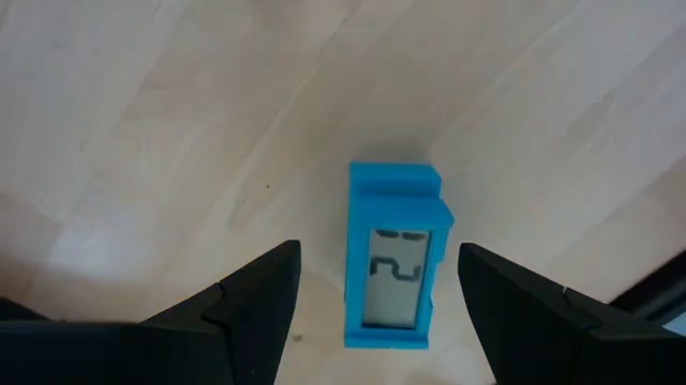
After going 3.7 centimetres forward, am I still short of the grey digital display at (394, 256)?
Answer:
no
